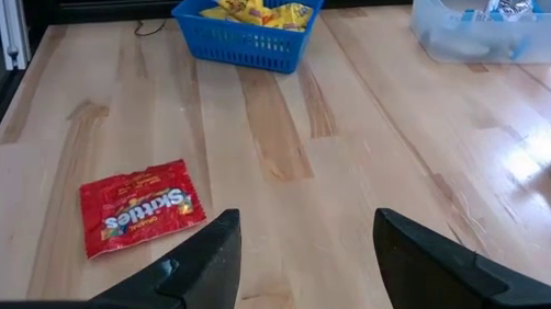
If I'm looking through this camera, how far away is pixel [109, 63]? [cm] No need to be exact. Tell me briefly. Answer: The estimated depth of pixel [109, 63] from the camera is 42 centimetres.
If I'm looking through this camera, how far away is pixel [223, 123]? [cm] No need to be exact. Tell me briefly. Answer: The estimated depth of pixel [223, 123] from the camera is 35 centimetres.
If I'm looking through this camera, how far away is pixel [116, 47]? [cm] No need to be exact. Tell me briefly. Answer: The estimated depth of pixel [116, 47] from the camera is 45 centimetres.
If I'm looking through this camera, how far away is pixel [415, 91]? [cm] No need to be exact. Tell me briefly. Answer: The estimated depth of pixel [415, 91] from the camera is 40 centimetres.
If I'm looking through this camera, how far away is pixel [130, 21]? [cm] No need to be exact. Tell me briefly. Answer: The estimated depth of pixel [130, 21] from the camera is 50 centimetres.
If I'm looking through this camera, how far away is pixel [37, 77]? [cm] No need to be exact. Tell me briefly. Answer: The estimated depth of pixel [37, 77] from the camera is 40 centimetres.
